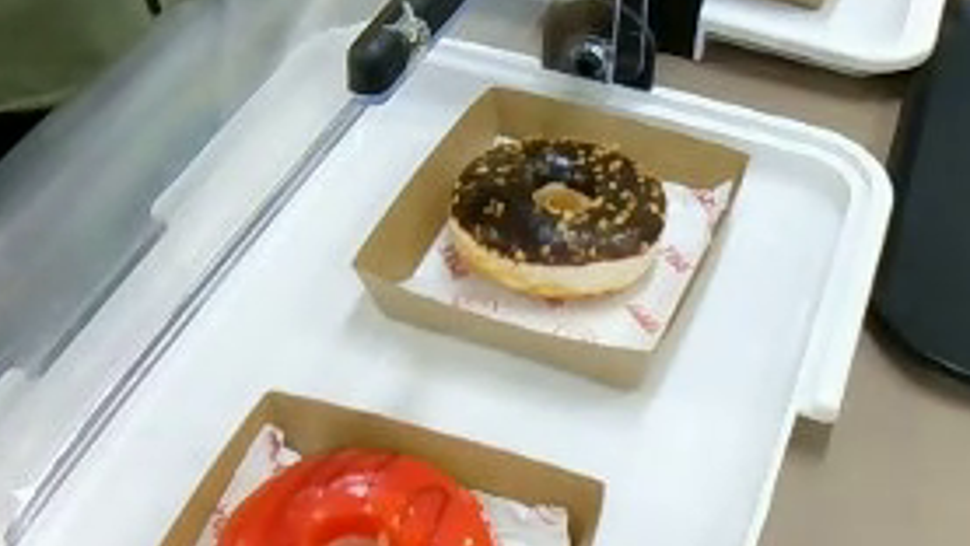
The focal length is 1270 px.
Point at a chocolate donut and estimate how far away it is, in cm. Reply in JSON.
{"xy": [555, 218], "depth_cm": 56.4}
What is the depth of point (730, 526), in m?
0.482
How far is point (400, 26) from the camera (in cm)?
61.1
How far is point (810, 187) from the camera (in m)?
0.636
